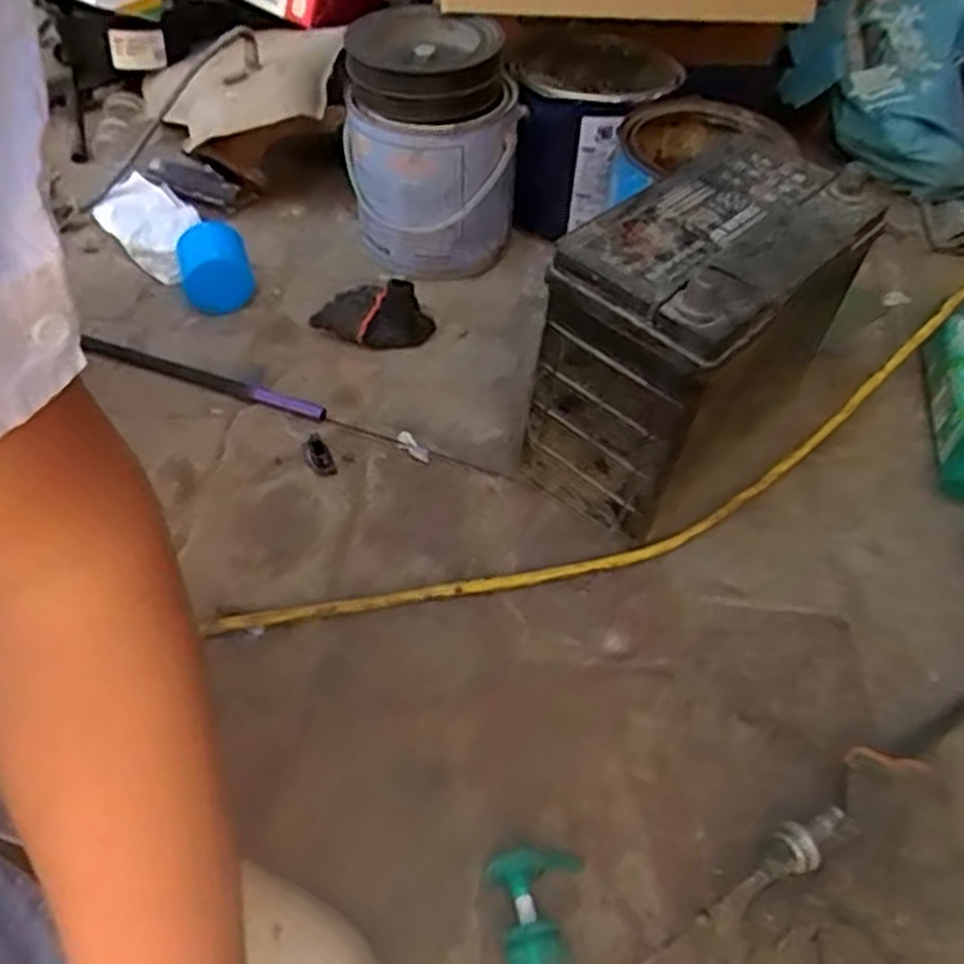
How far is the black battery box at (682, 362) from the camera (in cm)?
60.2
